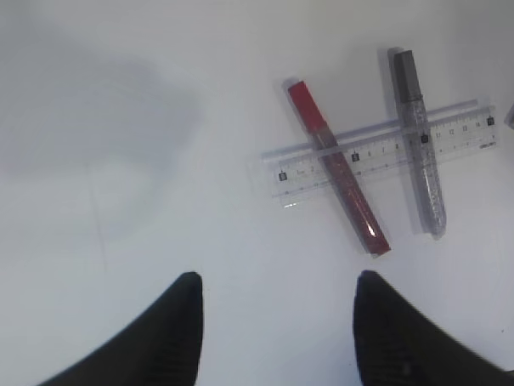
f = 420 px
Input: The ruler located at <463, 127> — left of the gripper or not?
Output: no
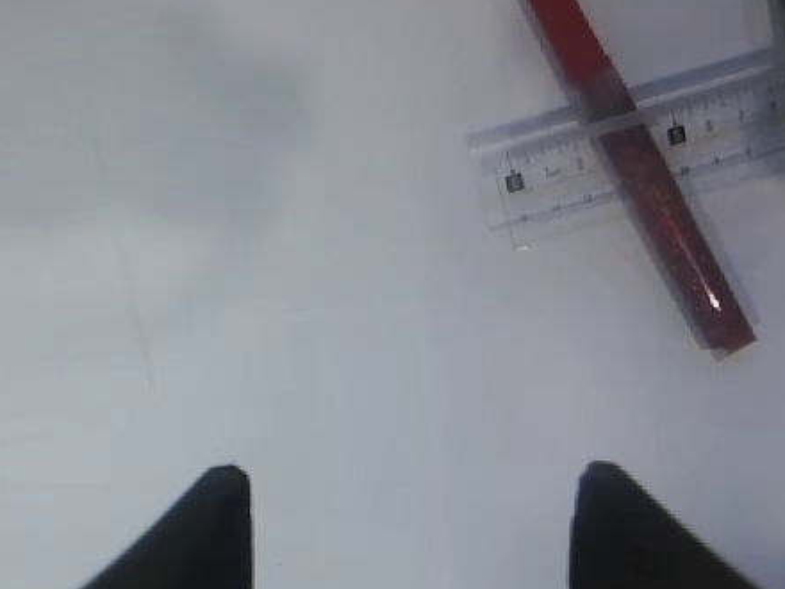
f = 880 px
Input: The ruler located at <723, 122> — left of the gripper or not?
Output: no
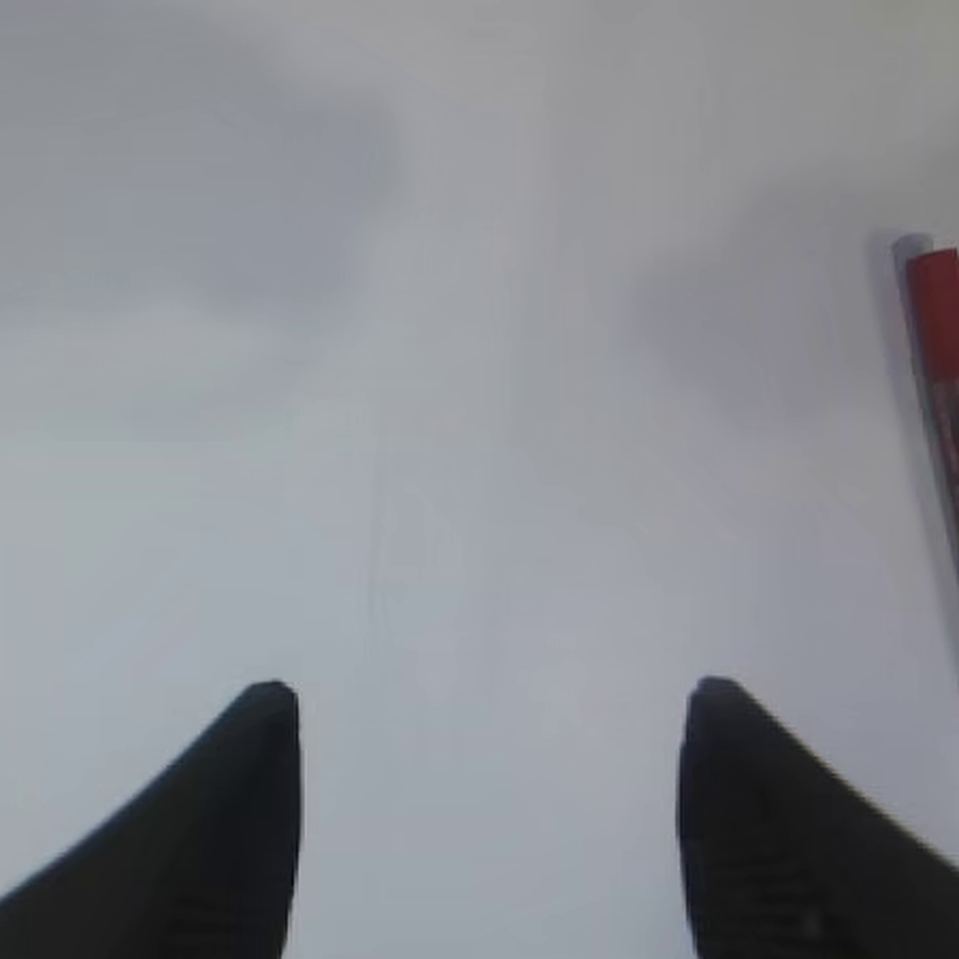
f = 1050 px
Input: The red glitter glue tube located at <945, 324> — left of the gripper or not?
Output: no
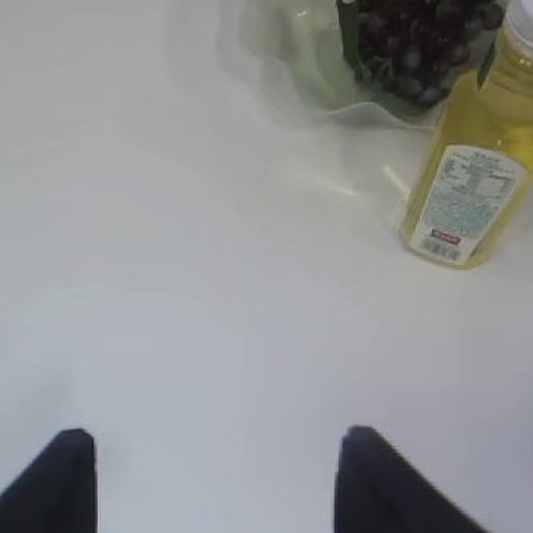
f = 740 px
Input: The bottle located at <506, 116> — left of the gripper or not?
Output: no
